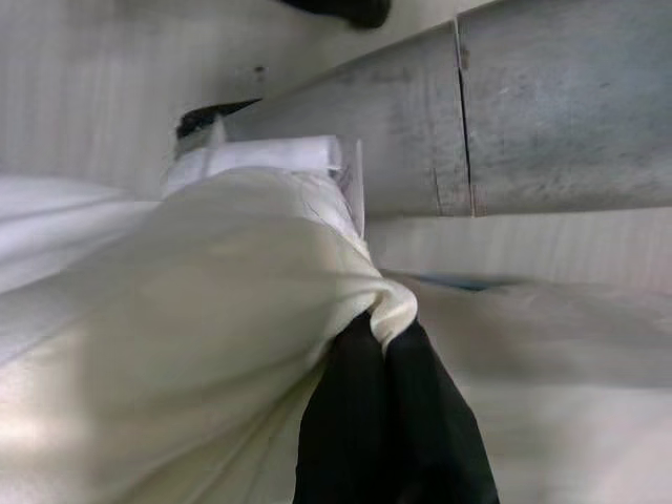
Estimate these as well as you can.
- Find the depth of point (x=308, y=416).
[A] 71mm
[B] 47mm
- [A]
- Check whether the distance from the camera to point (x=557, y=87) is below 200mm.
[A] Yes
[B] No
- [A]
- Camera-wise, point (x=536, y=237) or point (x=233, y=428), which is closer?
[A] point (x=233, y=428)
[B] point (x=536, y=237)
- [A]
- Of point (x=476, y=439) and point (x=162, y=67), which lies nearer to the camera?
[A] point (x=476, y=439)
[B] point (x=162, y=67)
- [A]
- How far back from the lens is point (x=415, y=118)?
[A] 141mm
[B] 100mm
[C] 198mm
[D] 279mm
- [A]
- From point (x=162, y=67), how far is point (x=415, y=118)?
[A] 801mm
[B] 524mm
[C] 1224mm
- [B]
